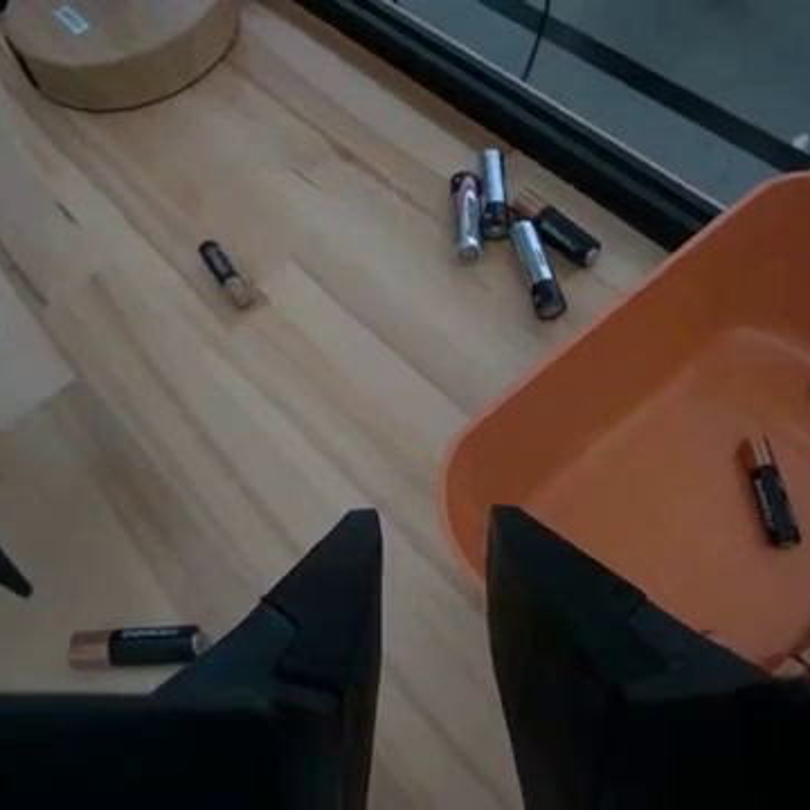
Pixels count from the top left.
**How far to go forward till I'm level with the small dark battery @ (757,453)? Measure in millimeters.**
around 164 mm

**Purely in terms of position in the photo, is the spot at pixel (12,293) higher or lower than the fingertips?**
higher

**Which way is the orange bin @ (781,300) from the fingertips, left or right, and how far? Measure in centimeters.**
right by 16.8 cm

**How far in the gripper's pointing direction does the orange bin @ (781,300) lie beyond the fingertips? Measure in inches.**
around 7.8 in

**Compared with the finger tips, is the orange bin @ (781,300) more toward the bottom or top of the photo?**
top

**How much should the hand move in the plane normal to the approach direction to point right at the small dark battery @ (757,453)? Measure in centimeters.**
right by 14.9 cm, down by 6.1 cm

